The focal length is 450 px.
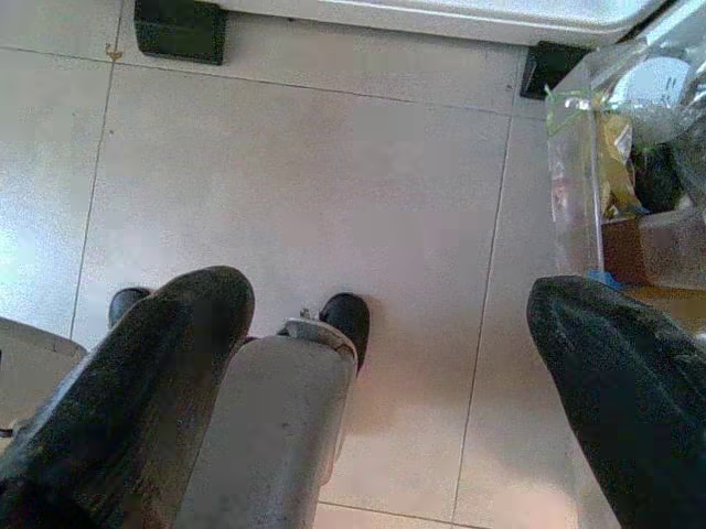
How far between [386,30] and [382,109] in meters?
0.11

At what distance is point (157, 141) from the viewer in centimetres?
63.3

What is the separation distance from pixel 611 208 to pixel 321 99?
392 millimetres

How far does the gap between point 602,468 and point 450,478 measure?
630 millimetres

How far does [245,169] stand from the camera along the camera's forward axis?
24.77 inches

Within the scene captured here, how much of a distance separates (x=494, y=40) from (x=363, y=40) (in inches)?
6.96

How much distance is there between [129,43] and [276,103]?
219 millimetres

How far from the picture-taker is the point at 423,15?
55.5 centimetres

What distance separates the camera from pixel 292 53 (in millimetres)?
628

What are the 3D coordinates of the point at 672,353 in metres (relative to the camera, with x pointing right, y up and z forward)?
(0.046, -0.014, 0.064)

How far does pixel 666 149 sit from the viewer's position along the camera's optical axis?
47.5 centimetres

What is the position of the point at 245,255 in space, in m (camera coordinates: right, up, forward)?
(-0.153, 0.003, 0.629)

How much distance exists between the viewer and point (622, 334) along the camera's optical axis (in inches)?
2.80

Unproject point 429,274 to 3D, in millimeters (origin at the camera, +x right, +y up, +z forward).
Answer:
(105, -25, 630)

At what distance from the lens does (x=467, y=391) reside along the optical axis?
63.1 cm

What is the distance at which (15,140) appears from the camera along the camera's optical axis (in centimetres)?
63.4

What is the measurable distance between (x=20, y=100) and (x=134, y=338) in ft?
2.46

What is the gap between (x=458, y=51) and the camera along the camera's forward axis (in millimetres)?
621
